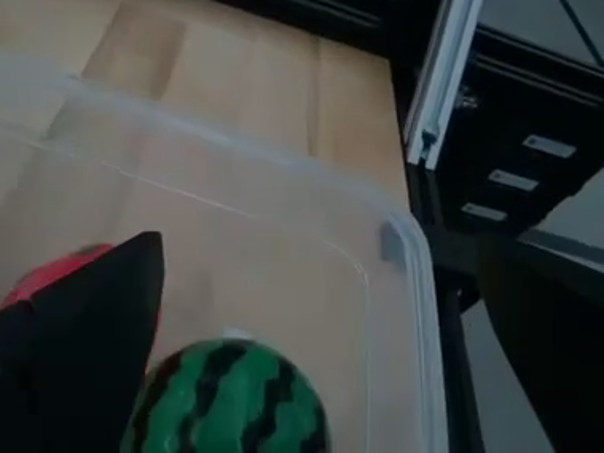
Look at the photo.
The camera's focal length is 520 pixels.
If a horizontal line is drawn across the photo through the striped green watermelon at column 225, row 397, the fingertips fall above it.
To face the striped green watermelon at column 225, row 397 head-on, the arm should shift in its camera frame down.
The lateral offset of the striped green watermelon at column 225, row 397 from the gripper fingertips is 2.3 cm left.
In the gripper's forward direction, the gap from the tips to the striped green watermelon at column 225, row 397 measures 1.0 cm.
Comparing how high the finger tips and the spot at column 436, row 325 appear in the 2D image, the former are higher.
